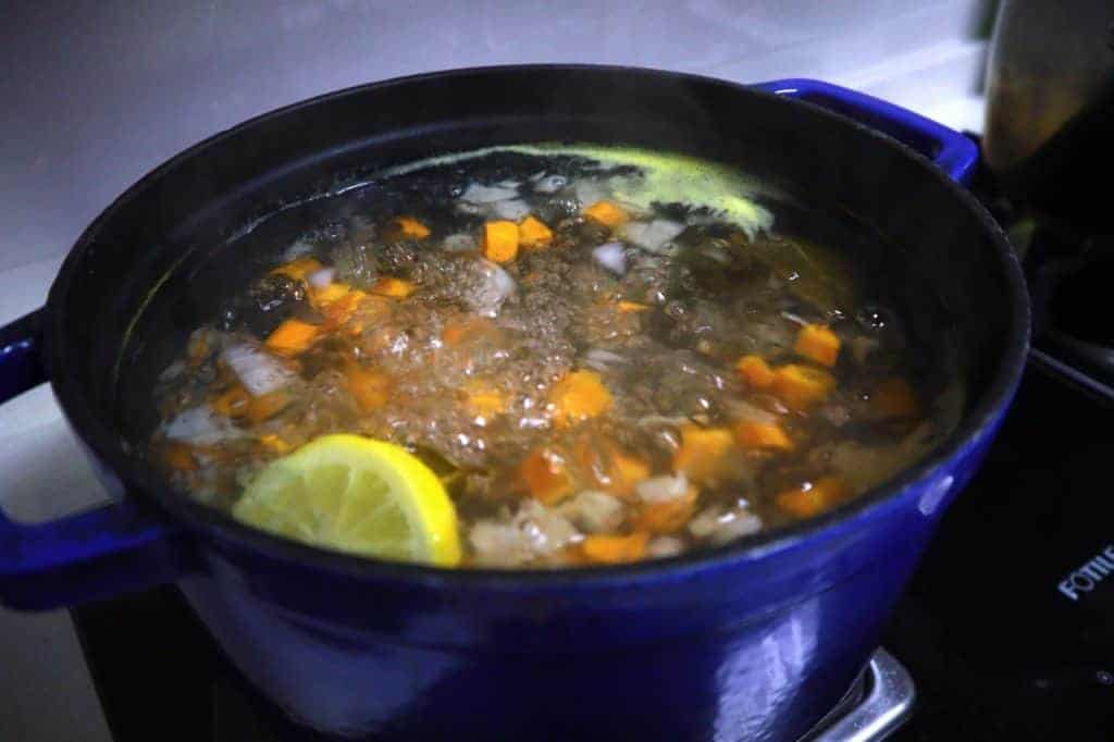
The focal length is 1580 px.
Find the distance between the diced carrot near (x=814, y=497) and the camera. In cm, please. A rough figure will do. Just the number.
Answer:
43
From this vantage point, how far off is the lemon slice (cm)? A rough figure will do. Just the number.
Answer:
40
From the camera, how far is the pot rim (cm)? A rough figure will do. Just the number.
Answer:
34
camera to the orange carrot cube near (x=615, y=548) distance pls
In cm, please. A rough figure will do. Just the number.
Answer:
41
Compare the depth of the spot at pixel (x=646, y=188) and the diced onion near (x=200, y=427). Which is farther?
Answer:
spot at pixel (x=646, y=188)
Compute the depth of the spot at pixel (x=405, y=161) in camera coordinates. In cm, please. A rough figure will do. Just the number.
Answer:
56
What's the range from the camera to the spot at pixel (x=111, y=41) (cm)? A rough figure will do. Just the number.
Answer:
53
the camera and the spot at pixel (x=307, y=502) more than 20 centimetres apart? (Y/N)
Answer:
Y
